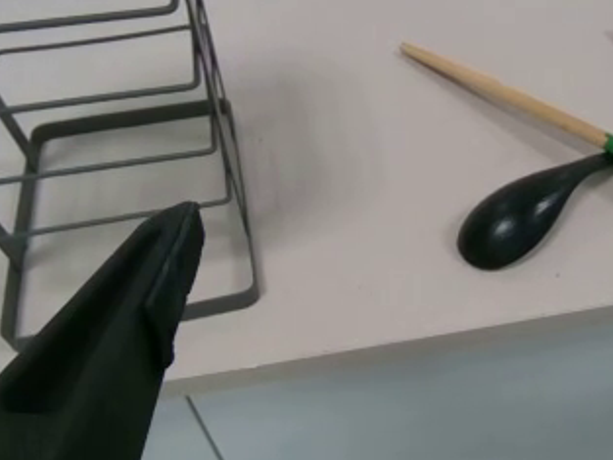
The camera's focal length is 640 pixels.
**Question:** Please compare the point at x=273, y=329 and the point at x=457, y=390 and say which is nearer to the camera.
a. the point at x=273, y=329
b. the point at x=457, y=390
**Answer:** a

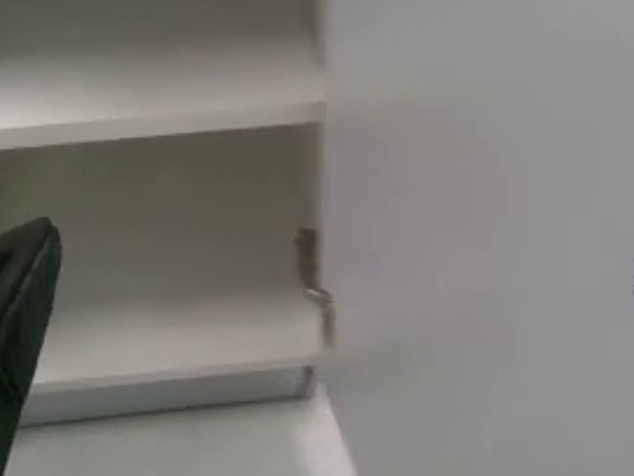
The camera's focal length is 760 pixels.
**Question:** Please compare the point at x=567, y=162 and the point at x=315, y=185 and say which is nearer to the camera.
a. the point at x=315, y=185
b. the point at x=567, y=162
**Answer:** b

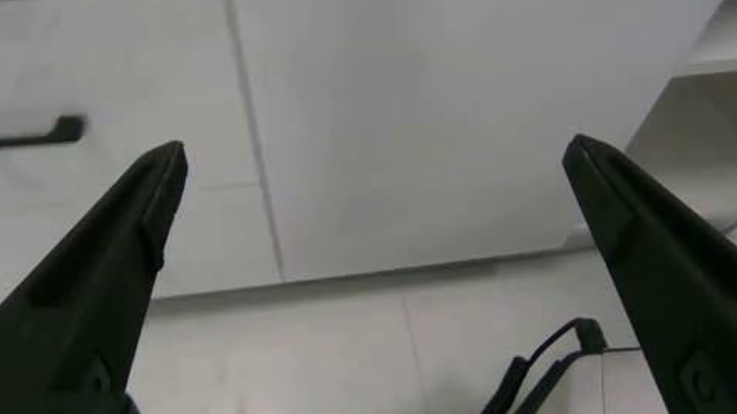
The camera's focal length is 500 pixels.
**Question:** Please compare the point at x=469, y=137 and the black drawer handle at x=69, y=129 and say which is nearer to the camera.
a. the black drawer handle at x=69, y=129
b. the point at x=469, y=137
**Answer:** a

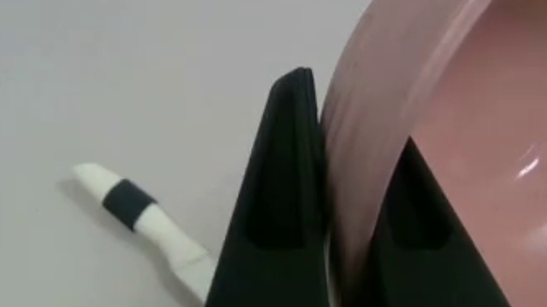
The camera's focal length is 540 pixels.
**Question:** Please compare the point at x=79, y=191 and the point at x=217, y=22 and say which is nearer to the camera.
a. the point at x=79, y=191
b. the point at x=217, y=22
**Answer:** a

